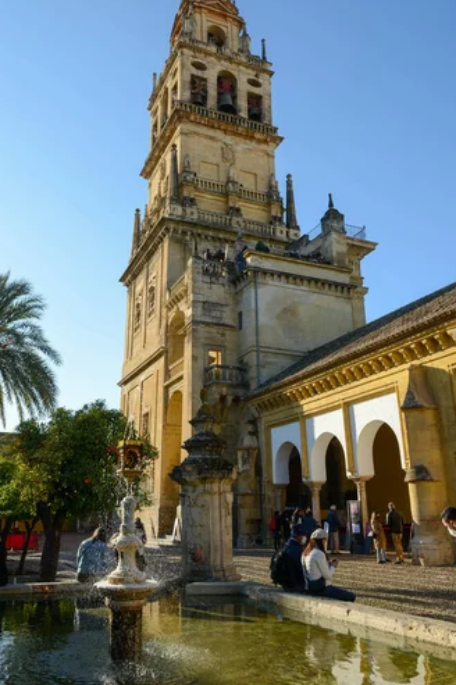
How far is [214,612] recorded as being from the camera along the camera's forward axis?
25.1 ft

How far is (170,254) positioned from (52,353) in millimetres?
13316

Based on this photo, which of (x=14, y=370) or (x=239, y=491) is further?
(x=239, y=491)

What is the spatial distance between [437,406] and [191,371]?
12324mm

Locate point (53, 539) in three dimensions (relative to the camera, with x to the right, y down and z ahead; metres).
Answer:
(-3.84, 4.34, 12.33)

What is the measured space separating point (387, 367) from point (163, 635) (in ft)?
37.0

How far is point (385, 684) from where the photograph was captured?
4474 millimetres

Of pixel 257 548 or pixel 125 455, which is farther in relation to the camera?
pixel 257 548

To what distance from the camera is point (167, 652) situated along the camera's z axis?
5653 millimetres

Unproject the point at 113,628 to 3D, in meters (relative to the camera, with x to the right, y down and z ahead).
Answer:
(-1.13, 2.82, 5.55)

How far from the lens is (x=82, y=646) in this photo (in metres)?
6.05

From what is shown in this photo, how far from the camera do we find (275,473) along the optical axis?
21480mm

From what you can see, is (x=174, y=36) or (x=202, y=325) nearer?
(x=202, y=325)

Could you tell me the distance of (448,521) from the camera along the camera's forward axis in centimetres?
613

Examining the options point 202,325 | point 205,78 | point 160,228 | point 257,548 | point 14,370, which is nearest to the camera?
point 14,370

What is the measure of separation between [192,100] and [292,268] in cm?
1646

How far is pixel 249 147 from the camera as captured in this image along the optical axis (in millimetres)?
35774

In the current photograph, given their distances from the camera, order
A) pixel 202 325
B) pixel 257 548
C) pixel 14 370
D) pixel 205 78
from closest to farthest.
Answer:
pixel 14 370 → pixel 257 548 → pixel 202 325 → pixel 205 78

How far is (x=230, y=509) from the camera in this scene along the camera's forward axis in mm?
10375

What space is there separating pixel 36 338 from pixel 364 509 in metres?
11.6

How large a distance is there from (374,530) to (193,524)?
6.48m

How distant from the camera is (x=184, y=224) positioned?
30569 millimetres

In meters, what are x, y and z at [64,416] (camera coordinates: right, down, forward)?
(-3.79, 1.70, 12.97)
